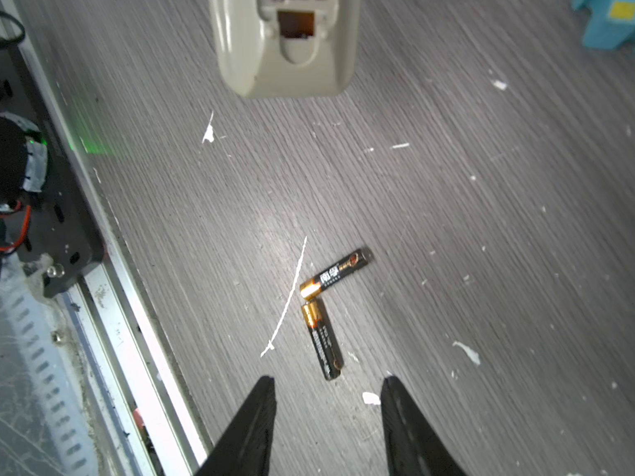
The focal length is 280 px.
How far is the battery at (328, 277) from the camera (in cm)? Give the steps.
Physical size: about 4.5 cm
Endpoints: (301, 295), (366, 254)
Size in pixels = sqrt((366 - 301)^2 + (295 - 254)^2) = 77 px
Depth = focal length * physical size / size in pixels = 280 * 4.5 / 77 = 16.4 cm
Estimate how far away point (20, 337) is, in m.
0.231
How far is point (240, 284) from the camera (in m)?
0.186
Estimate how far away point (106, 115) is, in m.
0.217
